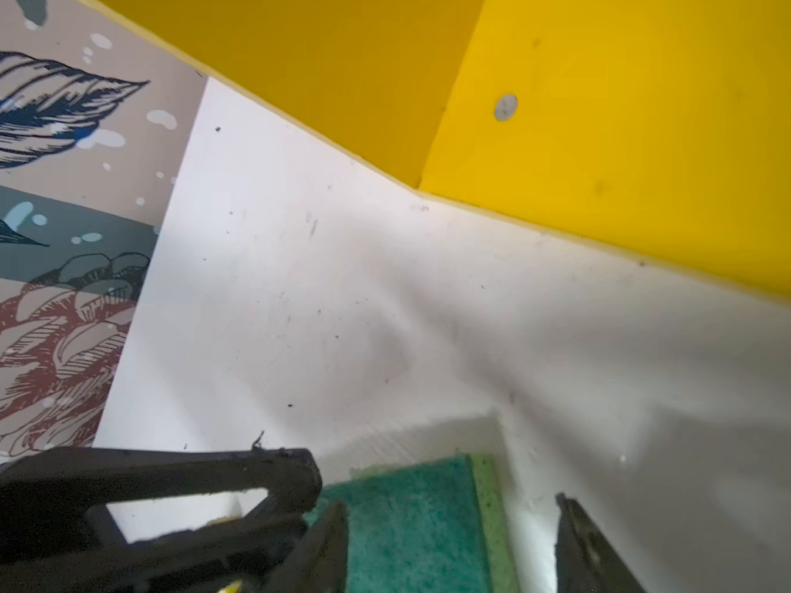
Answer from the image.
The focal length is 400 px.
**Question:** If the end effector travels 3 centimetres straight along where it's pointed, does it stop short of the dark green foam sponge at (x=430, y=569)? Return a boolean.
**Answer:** false

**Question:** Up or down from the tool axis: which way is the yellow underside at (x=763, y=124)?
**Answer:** up

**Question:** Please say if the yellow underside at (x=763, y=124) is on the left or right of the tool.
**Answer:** right

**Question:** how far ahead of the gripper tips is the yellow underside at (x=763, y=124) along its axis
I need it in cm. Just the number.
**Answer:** 4.3

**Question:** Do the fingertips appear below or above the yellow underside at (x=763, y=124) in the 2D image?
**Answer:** below

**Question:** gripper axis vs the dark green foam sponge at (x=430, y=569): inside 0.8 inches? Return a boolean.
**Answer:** false

